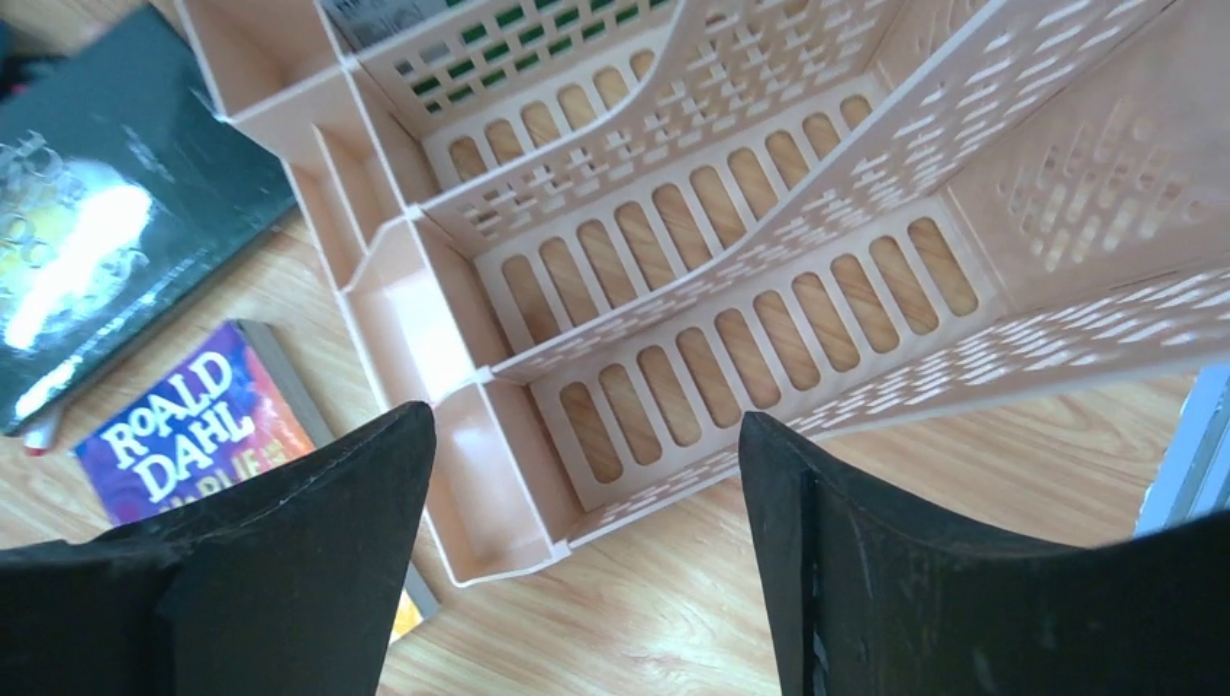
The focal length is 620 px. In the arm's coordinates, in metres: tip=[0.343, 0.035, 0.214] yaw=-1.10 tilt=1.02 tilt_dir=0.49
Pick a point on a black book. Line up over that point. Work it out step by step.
Black book: pixel (142, 192)
Where the gripper would land: (617, 426)
Error right in the image: about -0.266 m
Error up in the image: about 0.133 m
Image right, in the arm's axes = (cos(yaw), sin(yaw)) = (cos(-1.10), sin(-1.10)) = (0.454, -0.891)
Image up, in the arm's axes = (-sin(yaw), cos(yaw)) = (0.891, 0.454)
Move = error right * image right + error up * image up = -0.266 * (0.454, -0.891) + 0.133 * (0.891, 0.454) = (-0.002, 0.297) m
New position = tip + move = (0.343, 0.035) + (-0.002, 0.297) = (0.341, 0.332) m
Distance to move = sqrt((-0.002)^2 + 0.297^2) = 0.297 m
Lined up to begin with (within 0.02 m)? 0.297 >= 0.02, so no
